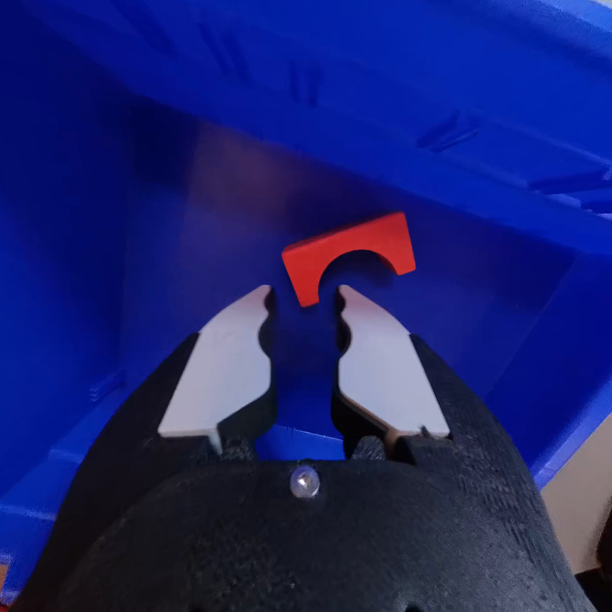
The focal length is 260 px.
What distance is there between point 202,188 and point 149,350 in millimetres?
114

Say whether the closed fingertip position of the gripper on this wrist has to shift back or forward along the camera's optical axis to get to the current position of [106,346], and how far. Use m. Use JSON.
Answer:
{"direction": "forward", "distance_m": 0.019}

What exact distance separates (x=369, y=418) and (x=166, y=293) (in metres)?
0.147

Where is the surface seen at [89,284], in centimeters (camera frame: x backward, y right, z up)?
(-13.6, -11.5, 1.1)

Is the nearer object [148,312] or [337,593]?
[337,593]

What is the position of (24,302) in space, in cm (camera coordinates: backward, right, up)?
(-10.7, -11.8, 0.2)

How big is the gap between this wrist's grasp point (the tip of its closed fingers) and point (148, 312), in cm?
10.5

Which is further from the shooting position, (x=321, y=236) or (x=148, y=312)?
(x=148, y=312)

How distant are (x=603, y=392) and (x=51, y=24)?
277mm

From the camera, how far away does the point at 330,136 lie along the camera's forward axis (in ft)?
0.350

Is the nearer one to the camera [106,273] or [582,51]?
[582,51]

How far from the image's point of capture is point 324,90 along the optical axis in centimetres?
7.8

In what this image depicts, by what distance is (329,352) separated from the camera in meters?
0.179

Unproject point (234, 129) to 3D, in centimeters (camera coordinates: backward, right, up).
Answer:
(-13.2, -3.7, 9.1)

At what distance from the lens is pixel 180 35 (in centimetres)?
7.3

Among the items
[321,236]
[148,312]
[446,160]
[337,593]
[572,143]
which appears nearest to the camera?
[337,593]

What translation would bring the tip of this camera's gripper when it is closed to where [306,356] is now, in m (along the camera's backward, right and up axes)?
(-0.036, 0.000, -0.044)

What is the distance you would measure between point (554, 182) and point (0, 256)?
201 millimetres

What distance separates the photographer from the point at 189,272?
158 millimetres

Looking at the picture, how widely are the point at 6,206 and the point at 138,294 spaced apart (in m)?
0.076

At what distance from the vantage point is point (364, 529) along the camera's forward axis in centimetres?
4.4

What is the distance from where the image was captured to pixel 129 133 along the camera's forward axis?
0.430 feet

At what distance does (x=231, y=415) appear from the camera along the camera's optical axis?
6.5cm

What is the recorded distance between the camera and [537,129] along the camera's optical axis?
0.067 meters

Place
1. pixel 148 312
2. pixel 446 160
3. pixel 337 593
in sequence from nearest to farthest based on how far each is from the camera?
pixel 337 593, pixel 446 160, pixel 148 312

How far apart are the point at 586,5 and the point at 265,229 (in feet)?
0.420

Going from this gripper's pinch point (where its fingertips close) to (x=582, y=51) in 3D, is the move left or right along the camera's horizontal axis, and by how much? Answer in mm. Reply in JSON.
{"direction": "right", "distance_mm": 49}
